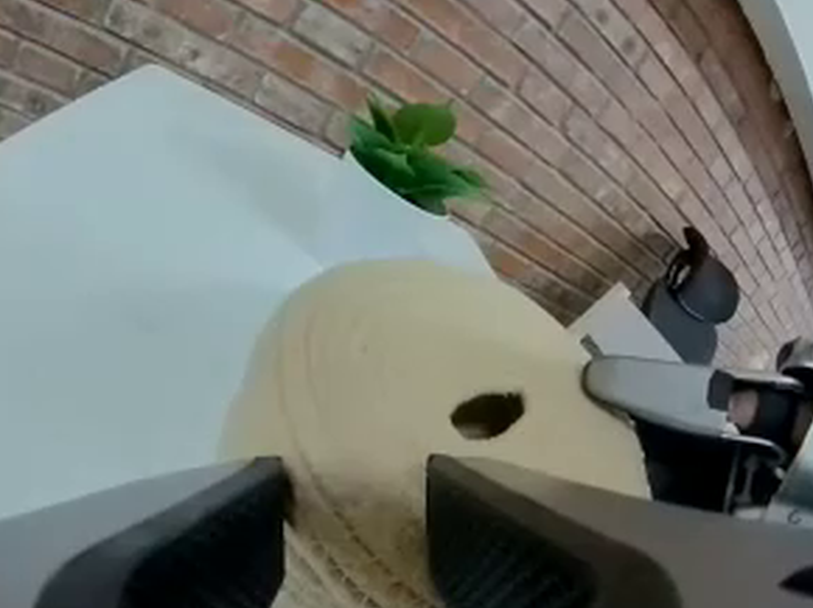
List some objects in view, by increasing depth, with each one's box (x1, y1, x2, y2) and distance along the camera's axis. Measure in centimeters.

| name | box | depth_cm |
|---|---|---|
| green potted plant | [320, 98, 488, 269] | 32.5 |
| white side table | [569, 283, 681, 361] | 70.8 |

